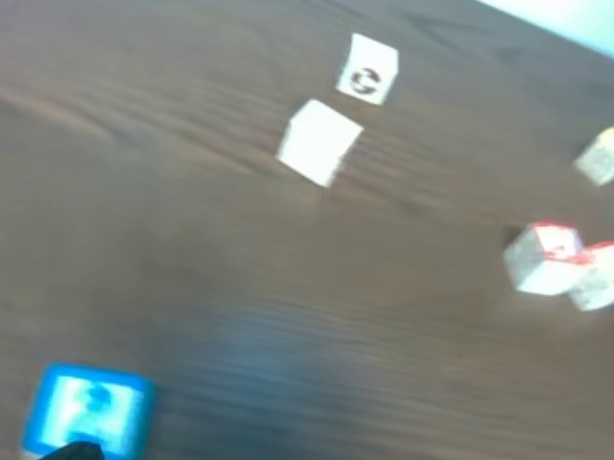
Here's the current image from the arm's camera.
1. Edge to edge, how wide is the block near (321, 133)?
3.4 cm
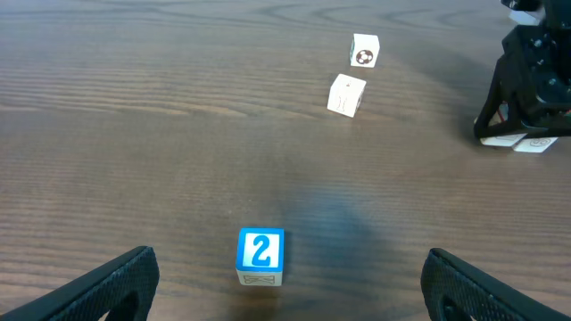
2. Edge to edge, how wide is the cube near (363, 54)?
3.4 cm
